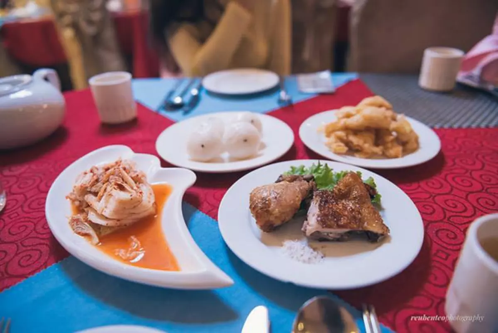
How far is the heart-shaped white dish seen at (169, 225) located from the plate of food seen at (321, 224), in cm? Tell me briefly.
They're about 16.8 centimeters apart.
depth from camera for the surface at (337, 228)
(in cm) Tell me briefly.
Around 45.2 centimeters.
Estimate how far the green lettuce garnish seen at (329, 177) lies from the fried battered dish seen at (371, 130) in the physical scene. (in cm) Tell me briefly.
Approximately 16.2 centimeters.
I'd like the distance from the camera to the green lettuce garnish. (in cm) Tell me briefly.
Estimated at 54.2 centimeters.
Can you estimate how far the surface at (269, 215) is from the oval white plate seen at (338, 253), in cm? Tell me briefly.
That's roughly 8.3 centimeters.
Which object has the greater depth, the heart-shaped white dish seen at (169, 225) or the fried battered dish seen at (371, 130)? Tell me briefly.
The fried battered dish lies farther out.
The plate of food seen at (321, 224) — depth, in cm? Tell me briefly.
Maybe 45.1 centimeters.
Check whether the distance from the camera to the oval white plate seen at (338, 253) exceeds 92 centimeters.
No.
